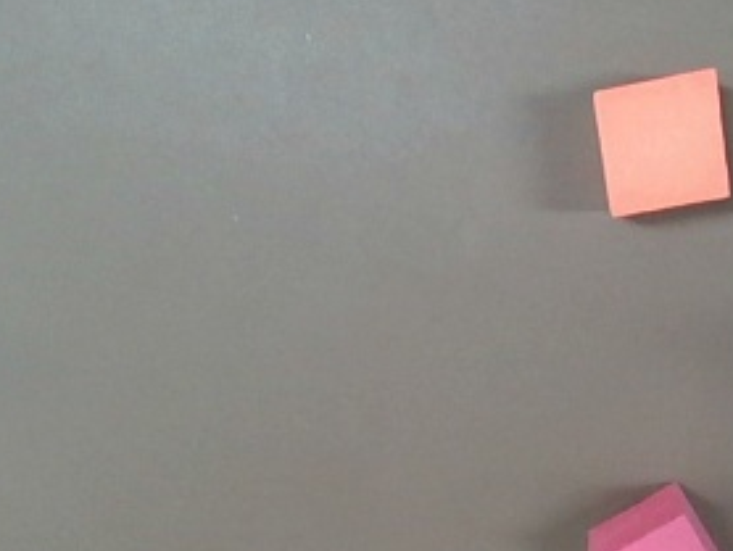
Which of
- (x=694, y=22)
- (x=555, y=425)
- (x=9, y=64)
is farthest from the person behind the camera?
(x=9, y=64)

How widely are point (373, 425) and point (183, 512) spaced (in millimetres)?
133

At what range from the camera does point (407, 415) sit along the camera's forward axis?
601 mm

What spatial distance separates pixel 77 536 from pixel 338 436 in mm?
181

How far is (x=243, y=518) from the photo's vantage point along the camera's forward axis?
0.629m

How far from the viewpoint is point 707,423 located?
56.5cm

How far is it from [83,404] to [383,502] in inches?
7.48

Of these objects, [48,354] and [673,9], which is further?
[48,354]

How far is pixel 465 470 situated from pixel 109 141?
0.275 meters

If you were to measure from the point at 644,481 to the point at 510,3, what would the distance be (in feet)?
0.908

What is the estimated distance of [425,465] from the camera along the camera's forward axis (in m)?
0.602

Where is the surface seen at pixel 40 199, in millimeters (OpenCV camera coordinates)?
(-183, -41, 631)

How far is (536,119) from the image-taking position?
569 millimetres

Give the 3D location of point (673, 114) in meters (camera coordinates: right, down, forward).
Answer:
(0.150, -0.079, 0.498)

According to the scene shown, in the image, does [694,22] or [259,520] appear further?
[259,520]

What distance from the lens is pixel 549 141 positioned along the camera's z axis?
1.865ft

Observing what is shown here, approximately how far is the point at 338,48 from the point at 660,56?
0.572ft

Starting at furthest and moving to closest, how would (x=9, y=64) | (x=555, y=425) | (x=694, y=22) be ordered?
(x=9, y=64) → (x=555, y=425) → (x=694, y=22)

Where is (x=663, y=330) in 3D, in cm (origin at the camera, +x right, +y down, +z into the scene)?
(16.8, 3.0, 56.5)

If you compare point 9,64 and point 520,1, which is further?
point 9,64

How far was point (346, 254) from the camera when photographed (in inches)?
23.57

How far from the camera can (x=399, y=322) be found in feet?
1.956

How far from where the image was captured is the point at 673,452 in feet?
1.872
